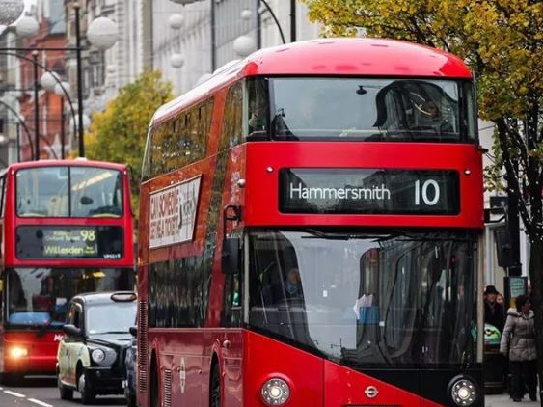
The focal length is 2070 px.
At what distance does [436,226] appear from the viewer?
65.5 ft

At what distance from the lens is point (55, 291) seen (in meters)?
41.0

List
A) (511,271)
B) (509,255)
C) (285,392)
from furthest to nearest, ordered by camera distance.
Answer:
(511,271) > (509,255) > (285,392)

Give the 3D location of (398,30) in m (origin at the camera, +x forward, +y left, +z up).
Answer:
(27.33, -1.68, 2.28)

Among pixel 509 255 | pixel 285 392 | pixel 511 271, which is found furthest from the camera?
pixel 511 271

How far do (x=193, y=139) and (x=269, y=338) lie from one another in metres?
4.45

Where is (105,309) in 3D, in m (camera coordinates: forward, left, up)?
(33.87, 2.71, -1.73)

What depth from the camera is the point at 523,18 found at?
80.2 ft

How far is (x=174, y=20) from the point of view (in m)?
53.6

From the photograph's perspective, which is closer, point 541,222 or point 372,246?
point 372,246

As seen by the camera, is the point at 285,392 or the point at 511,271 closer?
the point at 285,392

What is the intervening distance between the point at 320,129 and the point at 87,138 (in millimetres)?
60127

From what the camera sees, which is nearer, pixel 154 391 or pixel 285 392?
pixel 285 392

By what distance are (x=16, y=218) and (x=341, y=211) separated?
21110 millimetres

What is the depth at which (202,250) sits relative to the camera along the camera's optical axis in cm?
2269

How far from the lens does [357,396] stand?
19.8 meters

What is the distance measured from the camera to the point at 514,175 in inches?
1059

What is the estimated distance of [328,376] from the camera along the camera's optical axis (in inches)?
779

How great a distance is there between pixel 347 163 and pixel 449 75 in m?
1.43

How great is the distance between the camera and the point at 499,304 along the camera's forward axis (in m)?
34.9

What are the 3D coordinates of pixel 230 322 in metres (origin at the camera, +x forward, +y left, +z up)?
(20.85, 0.42, -1.20)

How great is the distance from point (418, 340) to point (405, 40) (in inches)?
329

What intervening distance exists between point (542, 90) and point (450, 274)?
573cm
